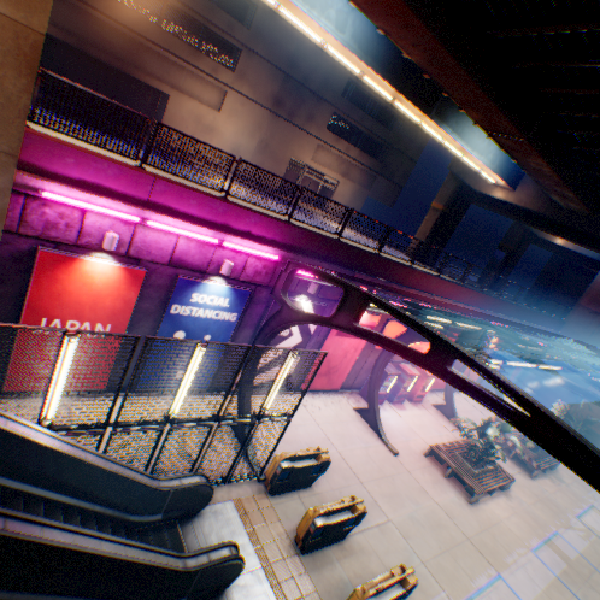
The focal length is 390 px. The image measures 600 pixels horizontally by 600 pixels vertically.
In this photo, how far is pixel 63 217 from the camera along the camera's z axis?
936 centimetres

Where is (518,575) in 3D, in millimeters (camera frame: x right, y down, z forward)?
(7641, 9585, 13369)

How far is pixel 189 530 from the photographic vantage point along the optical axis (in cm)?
968

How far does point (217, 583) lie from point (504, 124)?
17878mm

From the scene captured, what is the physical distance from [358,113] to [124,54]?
65.8 feet

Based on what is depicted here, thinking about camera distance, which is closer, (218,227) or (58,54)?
(218,227)

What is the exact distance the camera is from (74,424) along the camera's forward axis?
7709 mm

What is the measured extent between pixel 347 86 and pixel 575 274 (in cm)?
3796

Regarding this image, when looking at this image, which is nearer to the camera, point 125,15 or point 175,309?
point 175,309

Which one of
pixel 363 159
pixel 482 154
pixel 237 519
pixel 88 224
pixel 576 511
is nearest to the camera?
pixel 88 224

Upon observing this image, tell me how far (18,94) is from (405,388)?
66.2 feet

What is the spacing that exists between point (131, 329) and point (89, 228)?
3.43 metres

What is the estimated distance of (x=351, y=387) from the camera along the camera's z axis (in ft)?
65.6

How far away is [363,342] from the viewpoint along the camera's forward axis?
719 inches

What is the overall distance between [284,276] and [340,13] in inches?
423

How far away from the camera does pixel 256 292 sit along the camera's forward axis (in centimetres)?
1360

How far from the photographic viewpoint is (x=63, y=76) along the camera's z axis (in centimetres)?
2555

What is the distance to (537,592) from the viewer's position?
1304 cm

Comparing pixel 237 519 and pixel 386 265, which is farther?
pixel 386 265

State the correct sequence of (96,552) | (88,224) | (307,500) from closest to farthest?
(96,552) < (88,224) < (307,500)

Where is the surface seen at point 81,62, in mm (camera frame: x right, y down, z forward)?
(-14424, -15757, 25644)

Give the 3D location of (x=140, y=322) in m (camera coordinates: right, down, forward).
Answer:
(-4.88, 0.68, 11.91)

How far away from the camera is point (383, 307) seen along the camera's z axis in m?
9.43
